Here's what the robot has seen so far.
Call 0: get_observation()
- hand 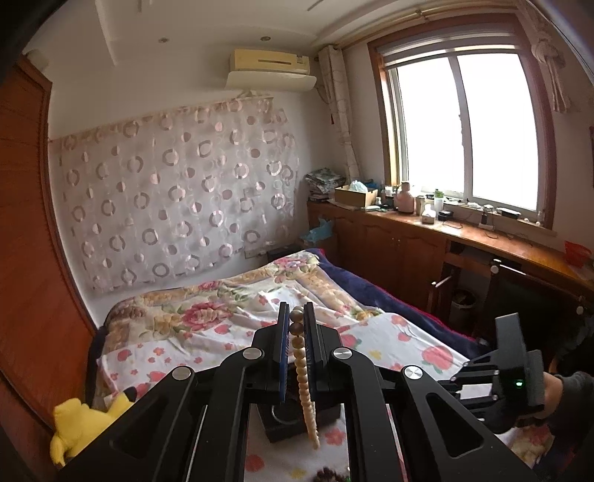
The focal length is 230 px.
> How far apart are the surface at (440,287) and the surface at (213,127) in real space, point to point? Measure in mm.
about 2102 mm
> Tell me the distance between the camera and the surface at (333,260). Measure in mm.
about 2116 mm
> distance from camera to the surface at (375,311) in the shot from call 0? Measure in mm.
about 1010 mm
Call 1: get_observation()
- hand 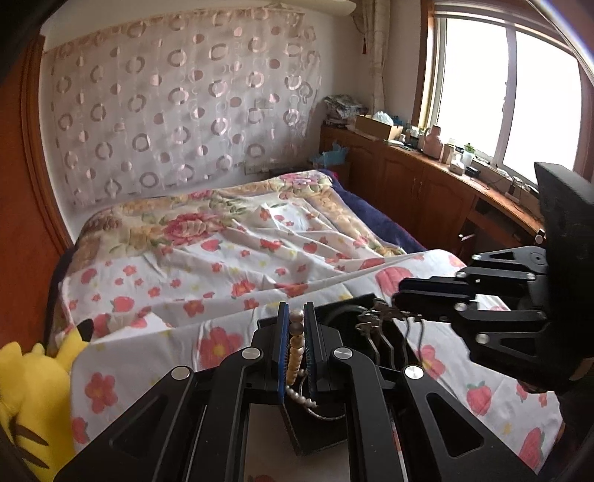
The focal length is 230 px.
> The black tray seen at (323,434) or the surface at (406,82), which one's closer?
the black tray seen at (323,434)
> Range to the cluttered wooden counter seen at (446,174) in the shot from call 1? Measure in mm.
about 1101 mm
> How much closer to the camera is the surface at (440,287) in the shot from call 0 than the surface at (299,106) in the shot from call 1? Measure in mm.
699 mm
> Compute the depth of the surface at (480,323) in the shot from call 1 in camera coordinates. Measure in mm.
about 95 mm
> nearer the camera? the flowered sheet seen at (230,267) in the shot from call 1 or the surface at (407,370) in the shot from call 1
the surface at (407,370) in the shot from call 1
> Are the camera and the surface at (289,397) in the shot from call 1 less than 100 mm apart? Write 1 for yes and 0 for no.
0
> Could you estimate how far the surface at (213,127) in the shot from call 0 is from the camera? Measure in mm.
about 1716 mm
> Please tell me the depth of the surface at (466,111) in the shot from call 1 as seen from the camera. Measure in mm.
about 1160 mm
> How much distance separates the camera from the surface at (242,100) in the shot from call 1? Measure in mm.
about 1503 mm
